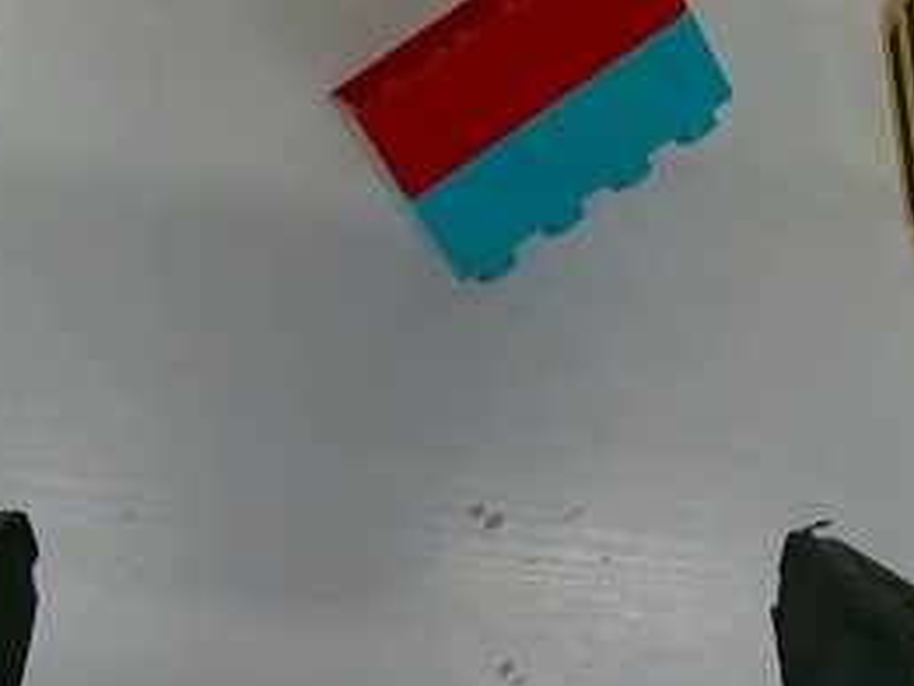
Does the cyan lego @ (x=597, y=141) measure under 1.2 inches across? Return a boolean. True
Which way sideways should the cyan lego @ (x=597, y=141) move so that it sits halfway across the photo horizontally? left
